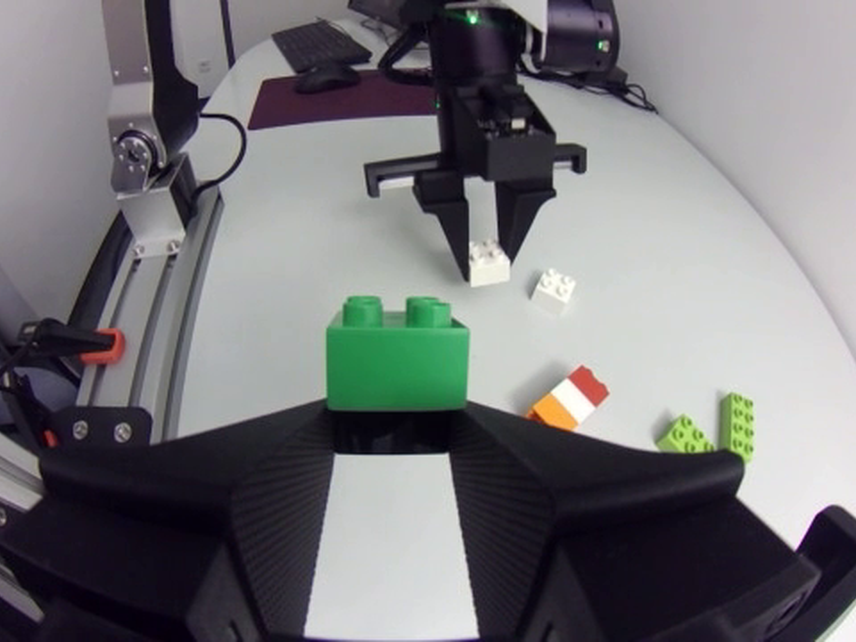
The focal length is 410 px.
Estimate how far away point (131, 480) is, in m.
0.037
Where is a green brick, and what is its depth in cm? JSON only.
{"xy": [396, 350], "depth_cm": 8.8}
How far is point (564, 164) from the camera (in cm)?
27.2
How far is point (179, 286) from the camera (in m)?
0.306
